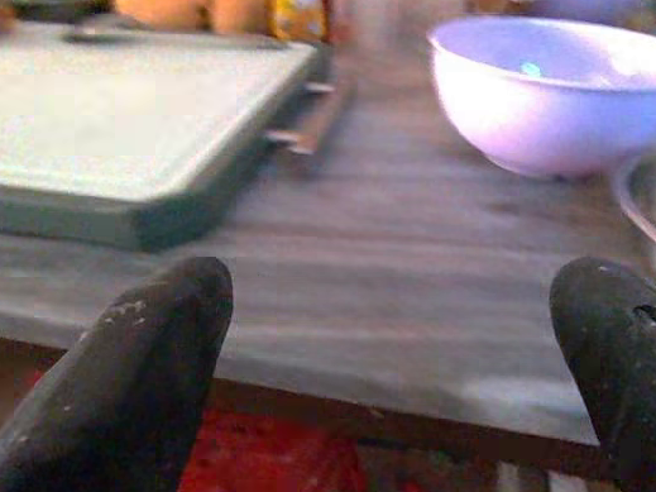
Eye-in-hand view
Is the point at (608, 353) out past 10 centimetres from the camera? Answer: no
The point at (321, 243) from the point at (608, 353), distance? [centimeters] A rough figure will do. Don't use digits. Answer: sixteen centimetres
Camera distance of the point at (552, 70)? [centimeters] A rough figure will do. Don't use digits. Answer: thirty-three centimetres
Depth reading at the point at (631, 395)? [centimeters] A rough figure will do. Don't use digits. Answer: seven centimetres
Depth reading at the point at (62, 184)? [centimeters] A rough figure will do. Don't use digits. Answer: twenty-three centimetres
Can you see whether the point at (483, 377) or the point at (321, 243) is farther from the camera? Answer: the point at (321, 243)
